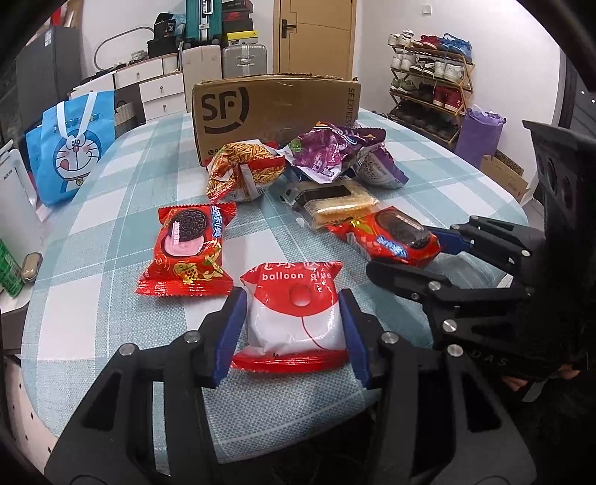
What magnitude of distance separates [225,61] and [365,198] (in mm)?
2127

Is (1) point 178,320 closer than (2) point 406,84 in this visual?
Yes

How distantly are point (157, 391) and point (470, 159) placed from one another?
1.94 metres

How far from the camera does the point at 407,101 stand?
70.53 inches

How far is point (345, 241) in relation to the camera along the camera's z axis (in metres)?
0.20

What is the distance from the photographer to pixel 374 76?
2.28 m

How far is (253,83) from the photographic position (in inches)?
9.27

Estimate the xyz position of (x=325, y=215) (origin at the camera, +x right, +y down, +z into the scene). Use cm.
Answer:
(2.9, -1.6, 19.3)

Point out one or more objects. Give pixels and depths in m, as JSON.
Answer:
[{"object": "white-and-red packet", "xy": [295, 320], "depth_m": 0.103}]

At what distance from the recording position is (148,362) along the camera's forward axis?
0.06 meters

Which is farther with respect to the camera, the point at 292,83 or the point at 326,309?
the point at 292,83

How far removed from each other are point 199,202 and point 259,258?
113mm

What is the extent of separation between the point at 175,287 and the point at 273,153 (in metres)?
0.16

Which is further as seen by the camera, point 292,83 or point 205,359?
point 292,83

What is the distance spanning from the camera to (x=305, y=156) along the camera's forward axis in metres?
0.21

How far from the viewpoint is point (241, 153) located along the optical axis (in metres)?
0.21

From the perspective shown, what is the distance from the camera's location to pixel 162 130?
1.620ft

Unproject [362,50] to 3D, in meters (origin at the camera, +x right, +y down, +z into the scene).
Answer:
(0.952, -2.456, 2.242)
